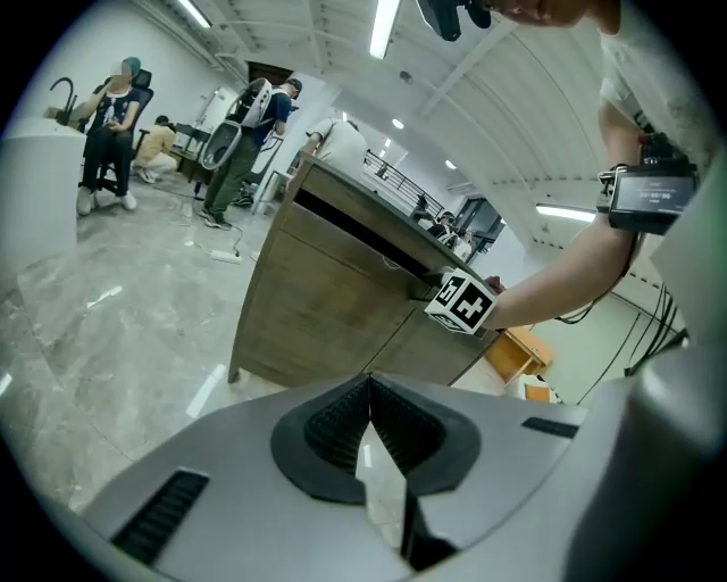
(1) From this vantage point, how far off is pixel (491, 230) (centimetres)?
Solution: 470.3cm
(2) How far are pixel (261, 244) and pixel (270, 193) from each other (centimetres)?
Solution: 153.9cm
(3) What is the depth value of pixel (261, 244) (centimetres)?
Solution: 158.6cm
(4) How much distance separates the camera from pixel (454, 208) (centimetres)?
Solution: 595.6cm
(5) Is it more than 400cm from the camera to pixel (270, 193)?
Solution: no
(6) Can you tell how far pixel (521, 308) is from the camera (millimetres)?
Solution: 223mm
